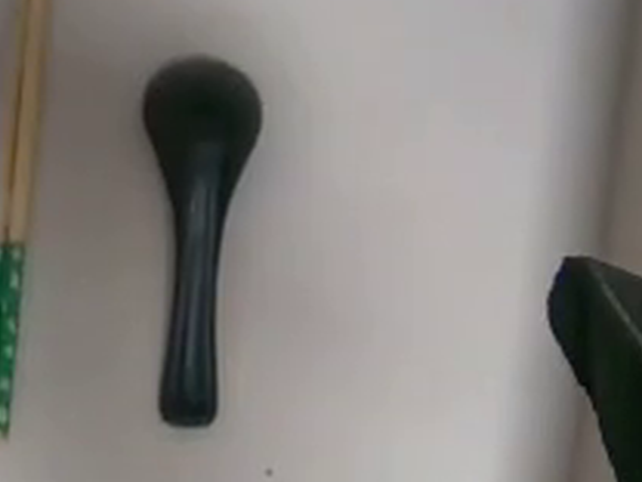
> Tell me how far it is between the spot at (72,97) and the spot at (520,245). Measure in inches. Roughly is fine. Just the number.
7
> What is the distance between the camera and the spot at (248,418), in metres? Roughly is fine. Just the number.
0.38
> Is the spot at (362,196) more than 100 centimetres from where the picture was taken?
Nope.
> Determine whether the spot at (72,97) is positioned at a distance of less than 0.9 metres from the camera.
Yep.
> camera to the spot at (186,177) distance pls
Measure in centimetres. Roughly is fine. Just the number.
38
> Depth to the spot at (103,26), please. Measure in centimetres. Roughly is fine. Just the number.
41
